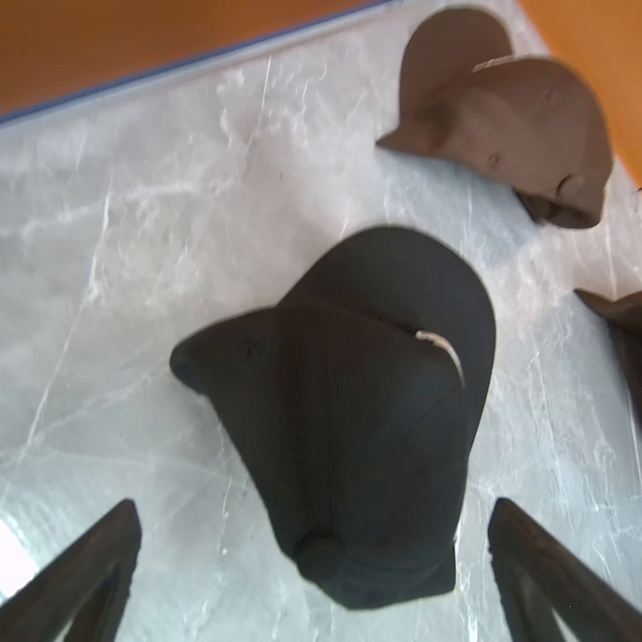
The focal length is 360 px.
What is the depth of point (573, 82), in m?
0.239
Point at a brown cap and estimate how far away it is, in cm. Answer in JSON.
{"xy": [509, 116], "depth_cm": 23.5}
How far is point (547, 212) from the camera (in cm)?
32.8
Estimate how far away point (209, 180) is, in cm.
23.5
